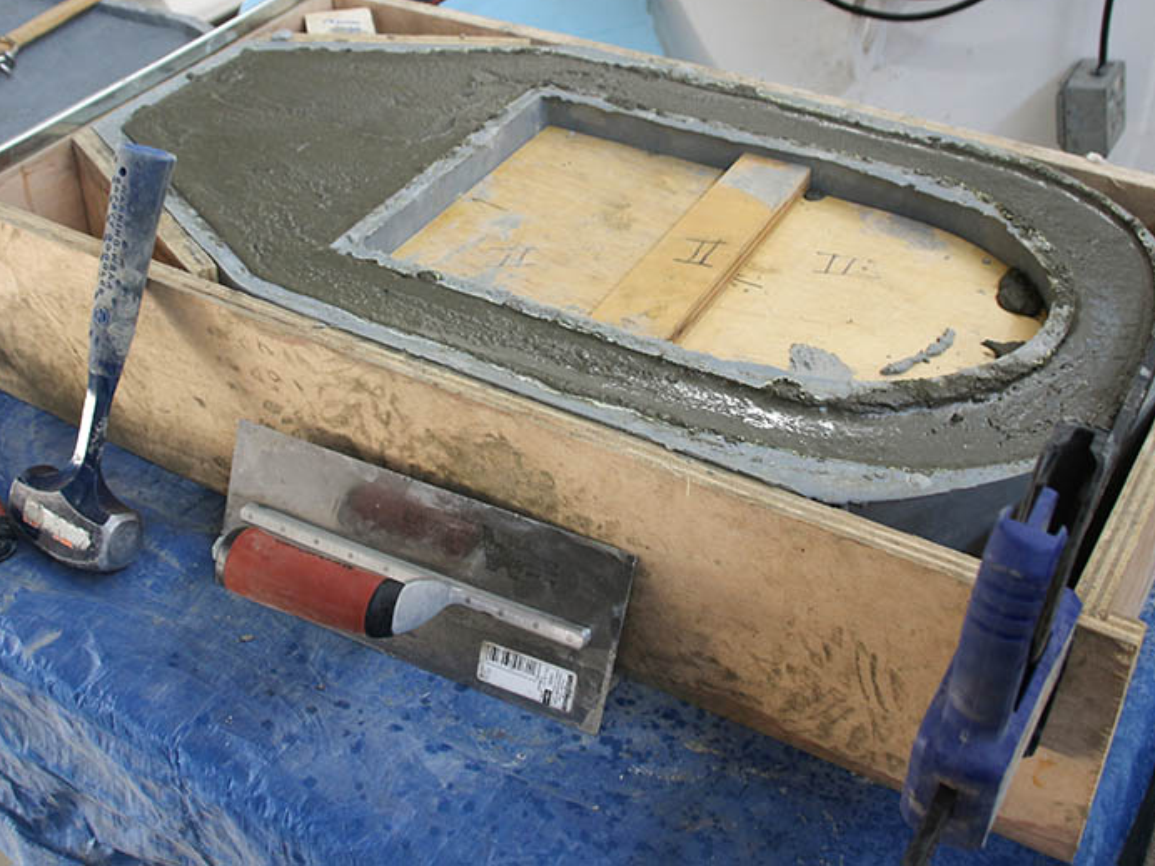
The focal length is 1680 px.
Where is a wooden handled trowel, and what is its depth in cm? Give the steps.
Pixel: (424, 574)
Opposite edges: (227, 494), (615, 651)
Apparent span = sqrt((615 - 227)**2 + (651 - 494)**2) = 419 px
Actual span ~ 25.7 cm
Depth = focal length * actual span / apparent span = 1680 * 25.7 / 419 = 103.0 cm
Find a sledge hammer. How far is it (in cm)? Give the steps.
Pixel: (114, 324)
Opposite edges: (67, 564), (144, 147)
Apparent span = sqrt((144 - 67)**2 + (564 - 147)**2) = 424 px
Actual span ~ 27.5 cm
Depth = focal length * actual span / apparent span = 1680 * 27.5 / 424 = 109.0 cm
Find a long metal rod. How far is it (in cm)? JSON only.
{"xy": [261, 10], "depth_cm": 140.5}
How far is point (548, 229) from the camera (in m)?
1.21
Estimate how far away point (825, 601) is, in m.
0.94
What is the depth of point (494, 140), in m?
1.27
